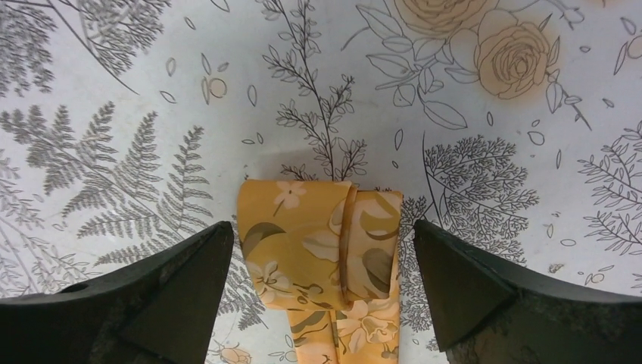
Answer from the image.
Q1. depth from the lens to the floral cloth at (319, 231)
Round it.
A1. 12 centimeters

